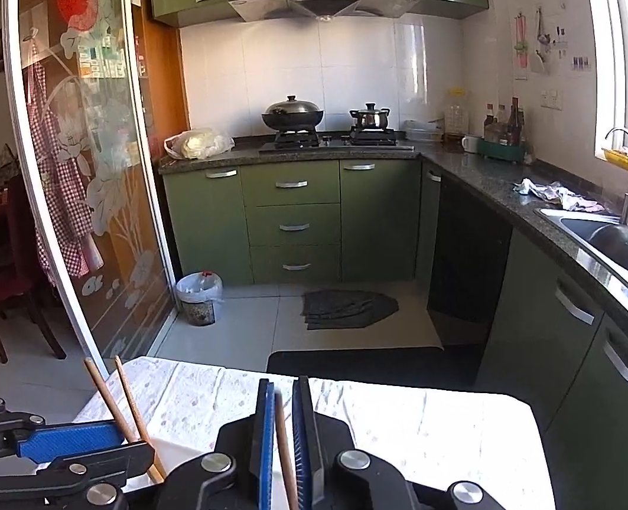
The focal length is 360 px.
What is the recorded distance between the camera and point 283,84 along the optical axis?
6.639ft

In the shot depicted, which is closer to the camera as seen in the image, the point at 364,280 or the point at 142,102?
the point at 142,102

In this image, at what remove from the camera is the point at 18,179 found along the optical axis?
1.18 m

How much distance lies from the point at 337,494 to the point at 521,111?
189.8cm

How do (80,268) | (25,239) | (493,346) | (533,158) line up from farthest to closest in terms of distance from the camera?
(533,158) > (25,239) > (80,268) > (493,346)

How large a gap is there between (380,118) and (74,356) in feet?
6.72

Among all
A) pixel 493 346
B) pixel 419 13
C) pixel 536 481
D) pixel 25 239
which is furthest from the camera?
pixel 419 13

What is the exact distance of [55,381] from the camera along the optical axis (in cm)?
136.5

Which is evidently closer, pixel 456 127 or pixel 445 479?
pixel 445 479

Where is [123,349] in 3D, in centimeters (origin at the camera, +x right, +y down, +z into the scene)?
(-77.3, 37.1, 129.8)

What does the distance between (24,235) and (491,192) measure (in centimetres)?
183.6

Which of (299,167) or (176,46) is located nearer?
(299,167)

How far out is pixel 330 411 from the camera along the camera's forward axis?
1.327 ft

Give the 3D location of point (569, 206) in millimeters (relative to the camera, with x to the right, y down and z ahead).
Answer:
(747, -168, 866)

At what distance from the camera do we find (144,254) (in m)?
1.57

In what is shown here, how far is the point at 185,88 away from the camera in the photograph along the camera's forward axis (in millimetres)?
2013

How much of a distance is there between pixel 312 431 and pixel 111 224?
145.4cm

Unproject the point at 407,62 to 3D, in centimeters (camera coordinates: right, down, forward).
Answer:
(59.1, -119.2, 197.1)

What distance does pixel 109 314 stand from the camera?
4.007 feet

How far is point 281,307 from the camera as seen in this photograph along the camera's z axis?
193.6 cm

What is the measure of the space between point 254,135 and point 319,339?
129.4cm

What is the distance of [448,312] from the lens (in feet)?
4.64

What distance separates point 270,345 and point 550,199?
1311mm
